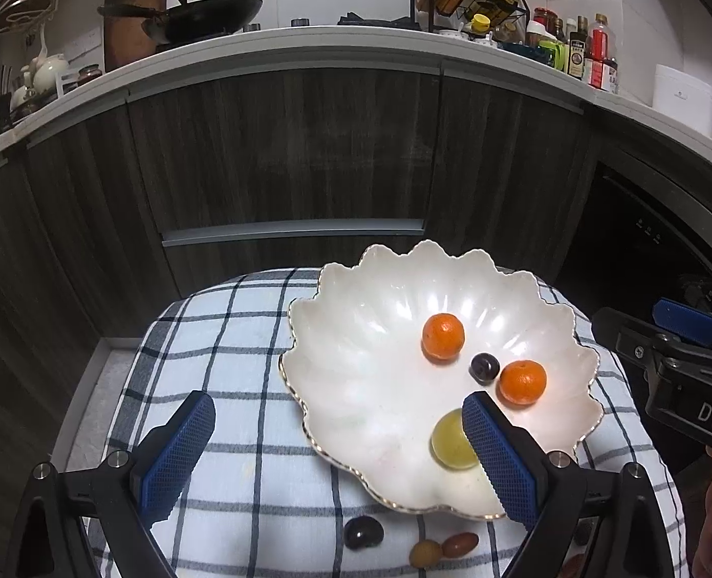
| range to the surface at 188,554 | 14 centimetres |
| larger camera distance the surface at 531,235 or the surface at 375,369 | the surface at 531,235 |
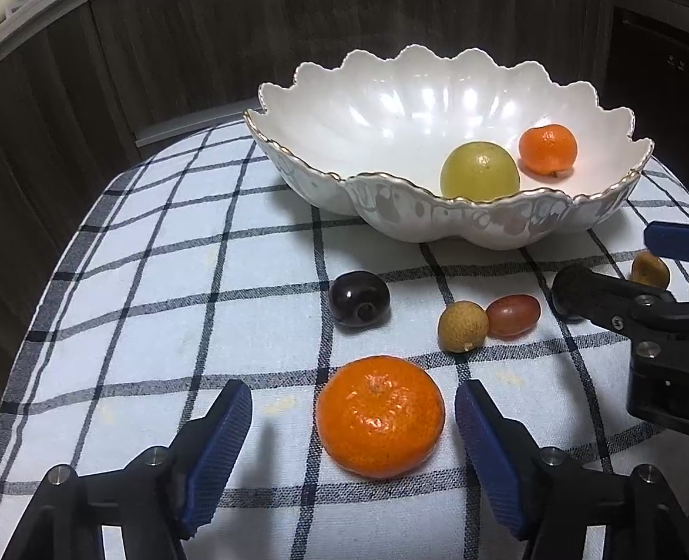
| range to the surface at 205,117 | 61 centimetres |
| larger camera distance the surface at 153,263 or the surface at 83,62 | the surface at 83,62 |
